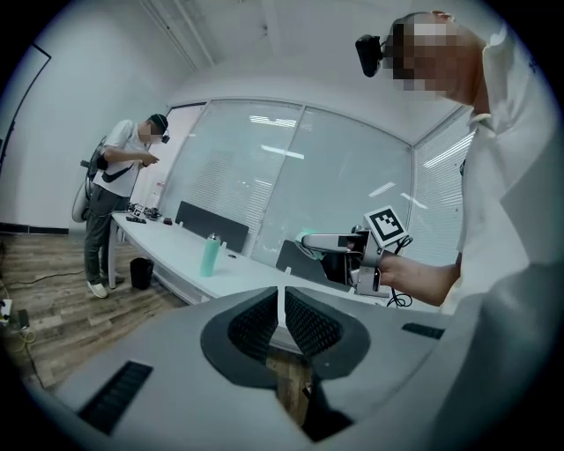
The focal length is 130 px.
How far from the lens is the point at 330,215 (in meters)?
1.06

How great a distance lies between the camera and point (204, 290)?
1.579 ft

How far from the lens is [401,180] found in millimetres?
1011

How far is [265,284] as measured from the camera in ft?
2.33

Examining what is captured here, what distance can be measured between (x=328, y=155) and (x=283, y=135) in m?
0.48

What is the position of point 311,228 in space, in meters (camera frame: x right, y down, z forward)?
(0.249, 0.044, 1.067)

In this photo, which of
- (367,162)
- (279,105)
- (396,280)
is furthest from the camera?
(279,105)

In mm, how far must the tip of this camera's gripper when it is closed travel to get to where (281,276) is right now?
894

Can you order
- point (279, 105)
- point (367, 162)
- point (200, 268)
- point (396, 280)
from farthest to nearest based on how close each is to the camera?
point (279, 105), point (367, 162), point (200, 268), point (396, 280)

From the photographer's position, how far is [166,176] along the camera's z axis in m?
1.27

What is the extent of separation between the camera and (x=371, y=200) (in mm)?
1030

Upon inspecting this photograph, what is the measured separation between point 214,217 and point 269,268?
2.179ft

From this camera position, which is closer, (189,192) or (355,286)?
(355,286)

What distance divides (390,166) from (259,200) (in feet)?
4.33

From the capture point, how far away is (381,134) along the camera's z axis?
106.3 centimetres

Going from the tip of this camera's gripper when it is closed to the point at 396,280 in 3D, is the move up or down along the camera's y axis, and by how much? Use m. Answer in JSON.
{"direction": "down", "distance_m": 0.058}

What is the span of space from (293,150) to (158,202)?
1.66 metres

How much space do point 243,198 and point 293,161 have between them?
0.55 m

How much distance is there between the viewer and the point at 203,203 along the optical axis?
1198 millimetres

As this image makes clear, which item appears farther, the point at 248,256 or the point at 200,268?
the point at 248,256

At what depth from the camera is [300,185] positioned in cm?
110.3

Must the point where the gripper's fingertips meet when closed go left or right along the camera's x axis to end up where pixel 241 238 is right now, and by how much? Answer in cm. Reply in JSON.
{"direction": "left", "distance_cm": 34.7}

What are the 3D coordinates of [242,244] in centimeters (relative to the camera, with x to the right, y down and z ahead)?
(-32.4, 18.0, 109.1)

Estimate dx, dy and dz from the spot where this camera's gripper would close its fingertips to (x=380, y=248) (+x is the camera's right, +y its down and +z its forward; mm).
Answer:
(161, -9, 84)

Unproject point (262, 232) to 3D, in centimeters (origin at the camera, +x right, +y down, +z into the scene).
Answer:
(-16.0, 8.2, 110.9)

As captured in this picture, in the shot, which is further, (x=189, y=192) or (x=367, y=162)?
(x=189, y=192)

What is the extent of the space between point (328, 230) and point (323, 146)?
2.551ft
